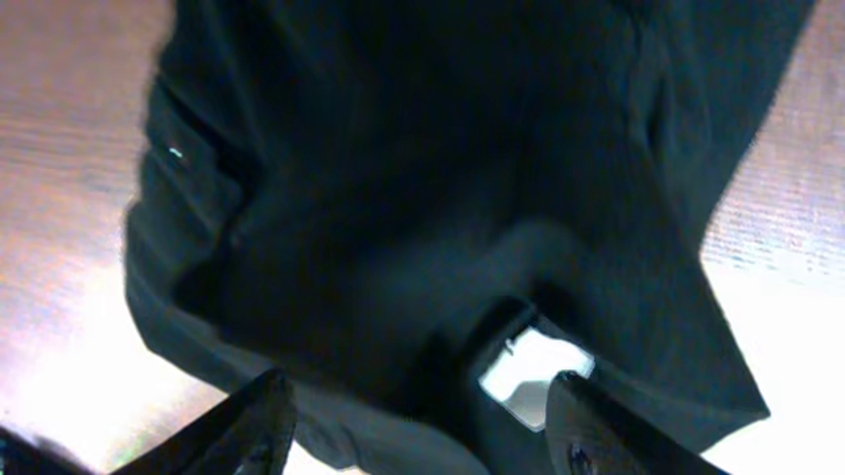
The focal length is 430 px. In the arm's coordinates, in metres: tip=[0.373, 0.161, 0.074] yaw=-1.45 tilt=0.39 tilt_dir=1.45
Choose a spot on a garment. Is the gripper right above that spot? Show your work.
Garment: pixel (424, 157)
Going straight down, the gripper lands at: (469, 308)
Gap right in the picture ~ -0.015 m
Gap up in the picture ~ 0.045 m
Picture right, in the arm's axes = (cos(yaw), sin(yaw)) = (cos(-1.45), sin(-1.45)) = (0.121, -0.993)
Picture up, in the arm's axes = (-sin(yaw), cos(yaw)) = (0.993, 0.121)
Move = gap right * picture right + gap up * picture up = -0.015 * (0.121, -0.993) + 0.045 * (0.993, 0.121) = (0.043, 0.020) m
Target = tip + move = (0.373, 0.161) + (0.043, 0.020) = (0.416, 0.181) m
Distance to move = sqrt(0.043**2 + 0.020**2) = 0.047 m
Lined up (within 0.02 m)? 0.047 >= 0.02, so no
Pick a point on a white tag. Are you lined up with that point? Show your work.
White tag: pixel (538, 355)
Going straight down, the gripper lands at: (469, 308)
Gap right in the picture ~ 0.021 m
Gap up in the picture ~ -0.018 m
Picture right, in the arm's axes = (cos(yaw), sin(yaw)) = (cos(-1.45), sin(-1.45)) = (0.121, -0.993)
Picture up, in the arm's axes = (-sin(yaw), cos(yaw)) = (0.993, 0.121)
Move = gap right * picture right + gap up * picture up = 0.021 * (0.121, -0.993) + (-0.018) * (0.993, 0.121) = (-0.015, -0.023) m
Target = tip + move = (0.373, 0.161) + (-0.015, -0.023) = (0.358, 0.138) m
Distance to move = sqrt((-0.015)**2 + (-0.023)**2) = 0.027 m
Lined up (within 0.02 m)? 0.027 >= 0.02, so no
